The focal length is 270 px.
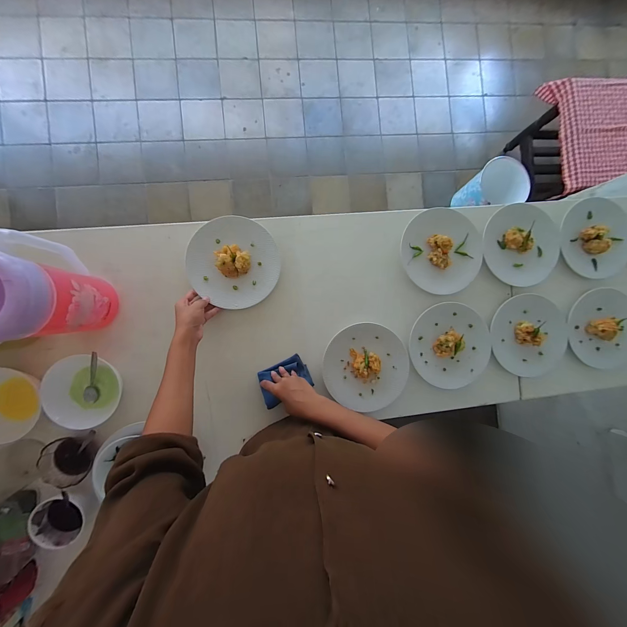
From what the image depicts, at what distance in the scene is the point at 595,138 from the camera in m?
1.167

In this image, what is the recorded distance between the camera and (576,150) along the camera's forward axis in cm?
117.3

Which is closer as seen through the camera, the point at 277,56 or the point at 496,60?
the point at 277,56

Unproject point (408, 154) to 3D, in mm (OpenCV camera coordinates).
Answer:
(536, -891, 1492)

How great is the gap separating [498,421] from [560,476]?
1.118 ft

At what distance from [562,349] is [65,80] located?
2.394 meters

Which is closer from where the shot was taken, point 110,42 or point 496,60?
point 110,42

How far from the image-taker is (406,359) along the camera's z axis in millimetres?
632

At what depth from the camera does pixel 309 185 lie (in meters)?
1.421

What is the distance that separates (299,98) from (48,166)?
4.412ft

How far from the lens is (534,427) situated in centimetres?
131.8

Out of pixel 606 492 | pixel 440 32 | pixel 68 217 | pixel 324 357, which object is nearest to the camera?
pixel 324 357

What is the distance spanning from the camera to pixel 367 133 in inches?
58.24

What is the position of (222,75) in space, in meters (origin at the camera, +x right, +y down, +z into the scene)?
(-0.494, -1.287, 1.435)

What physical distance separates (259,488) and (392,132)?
1786 mm

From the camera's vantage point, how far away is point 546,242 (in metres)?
0.680

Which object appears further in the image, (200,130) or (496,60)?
(496,60)

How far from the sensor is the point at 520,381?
689 millimetres

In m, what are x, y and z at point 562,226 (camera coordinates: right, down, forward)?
(0.636, -0.222, 0.679)

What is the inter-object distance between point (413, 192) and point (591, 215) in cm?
92.2

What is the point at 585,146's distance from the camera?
1169 millimetres

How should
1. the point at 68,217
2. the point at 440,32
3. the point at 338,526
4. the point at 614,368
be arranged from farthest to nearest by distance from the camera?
the point at 440,32 → the point at 68,217 → the point at 614,368 → the point at 338,526

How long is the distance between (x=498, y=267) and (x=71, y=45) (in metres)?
2.244
